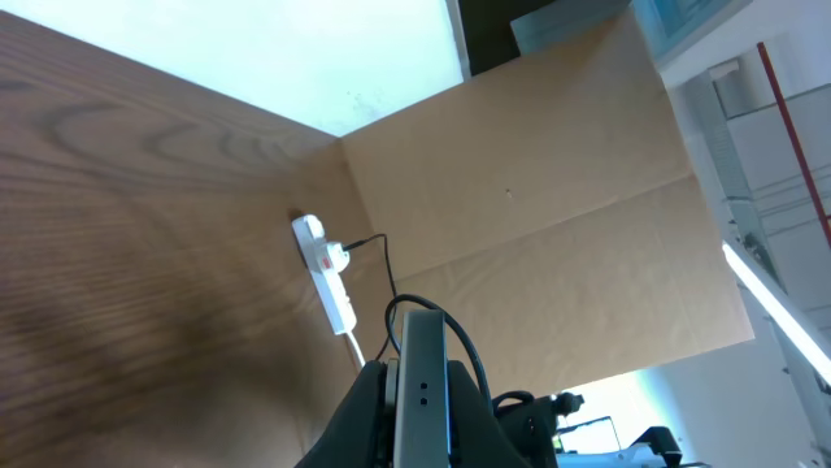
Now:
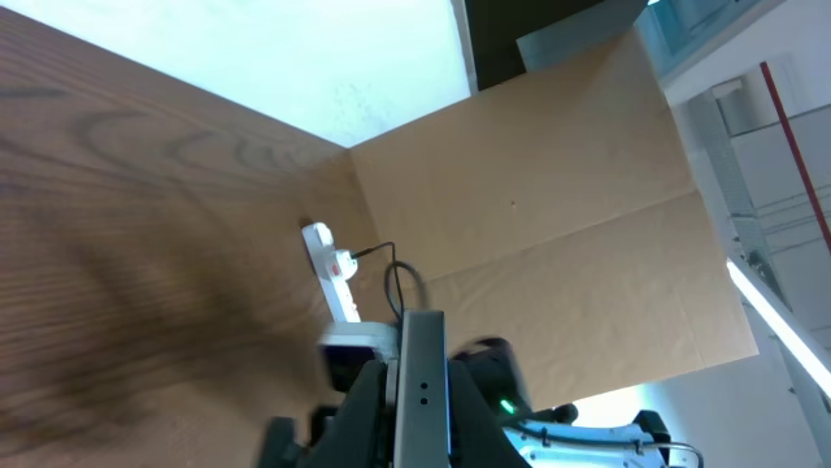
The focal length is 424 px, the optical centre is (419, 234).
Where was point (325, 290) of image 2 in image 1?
[316, 283]
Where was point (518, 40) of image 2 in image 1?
[512, 23]
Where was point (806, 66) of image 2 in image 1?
[804, 46]
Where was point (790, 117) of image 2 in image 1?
[786, 98]
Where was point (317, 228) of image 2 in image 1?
[307, 220]
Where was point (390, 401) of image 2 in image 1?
on the gripper
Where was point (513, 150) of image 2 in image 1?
[507, 136]
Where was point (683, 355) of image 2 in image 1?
[680, 340]
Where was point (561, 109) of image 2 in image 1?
[555, 94]
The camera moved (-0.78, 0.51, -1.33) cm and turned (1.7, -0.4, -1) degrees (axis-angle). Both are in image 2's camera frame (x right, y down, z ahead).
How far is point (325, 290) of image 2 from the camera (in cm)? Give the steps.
Same point in image 1: (316, 283)
Lens distortion: small
Corrected for the turn = (316, 283) rotated by (-1.7, 0.4, 1) degrees = (318, 294)
Shift in x = 318 - 325 = -7 px, too small to triangulate
Estimated depth ≈ 71.6 cm
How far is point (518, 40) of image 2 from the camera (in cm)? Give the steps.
Same point in image 1: (512, 23)
Lens distortion: small
Corrected for the turn = (512, 23) rotated by (-1.7, 0.4, 1) degrees = (517, 40)
Shift in x = 517 - 518 = -1 px, too small to triangulate
Estimated depth ≈ 102.1 cm
